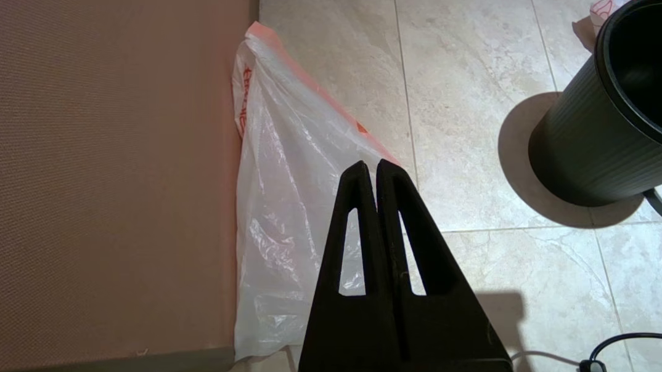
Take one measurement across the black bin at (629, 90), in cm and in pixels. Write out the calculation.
True size ≈ 28.2 cm
Endpoints: (629, 2), (629, 196)
Size in the image = 196 − 2 = 194 px
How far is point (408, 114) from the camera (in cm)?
78.3
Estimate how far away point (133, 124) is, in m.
0.288
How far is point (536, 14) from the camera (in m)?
0.861
